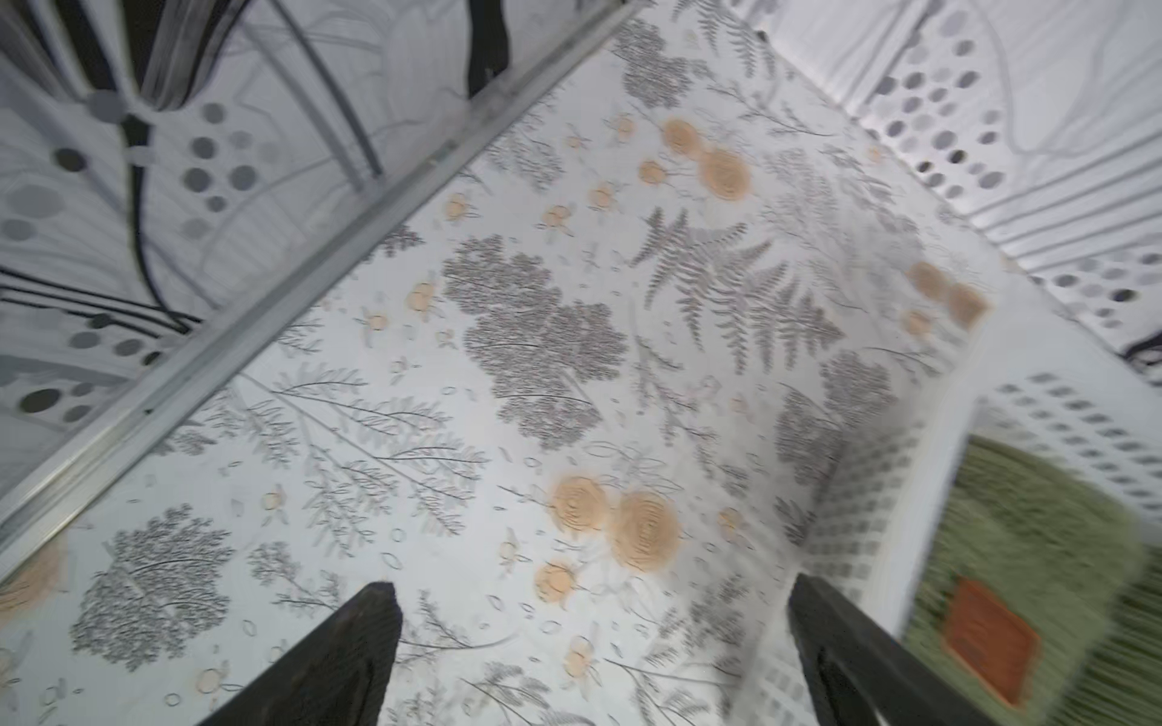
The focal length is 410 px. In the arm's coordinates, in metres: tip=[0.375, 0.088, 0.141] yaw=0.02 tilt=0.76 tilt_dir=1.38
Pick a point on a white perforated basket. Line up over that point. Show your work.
White perforated basket: at (1038, 389)
Going straight down, the gripper lands at: (540, 535)
Error right in the picture ≈ 0.237 m
Error up in the picture ≈ 0.066 m
Picture right, in the arm's axes = (cos(yaw), sin(yaw)) = (cos(0.02), sin(0.02)) = (1.000, 0.020)
Picture up, in the arm's axes = (-sin(yaw), cos(yaw)) = (-0.020, 1.000)
Move = error right × picture right + error up × picture up = 0.237 × (1.000, 0.020) + 0.066 × (-0.020, 1.000) = (0.236, 0.071) m
Target = tip + move = (0.375, 0.088) + (0.236, 0.071) = (0.611, 0.159) m
Distance to move = √(0.236² + 0.071²) = 0.246 m
Lined up before moving (within 0.02 m)? 0.246 ≥ 0.02, so no
